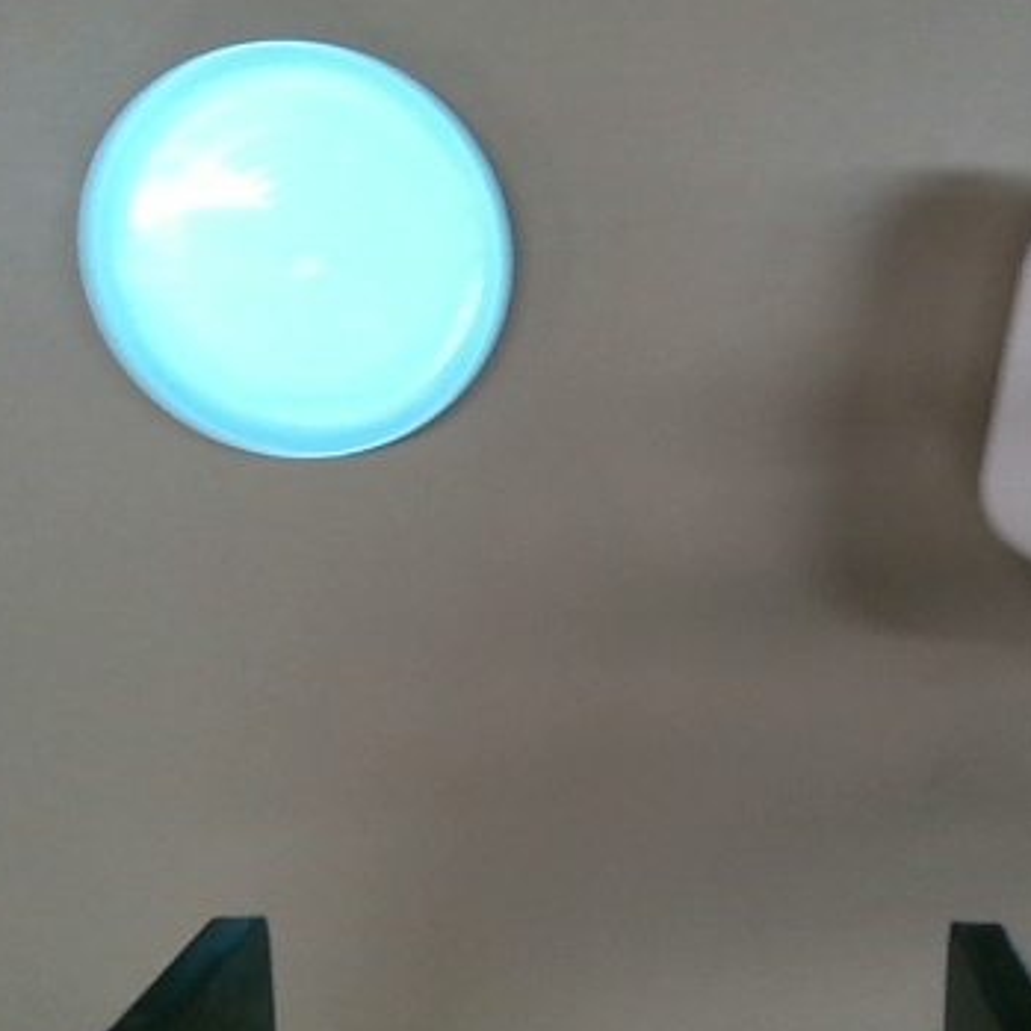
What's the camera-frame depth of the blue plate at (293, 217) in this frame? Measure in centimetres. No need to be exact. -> 53 centimetres.
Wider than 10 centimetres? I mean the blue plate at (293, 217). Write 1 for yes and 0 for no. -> 1
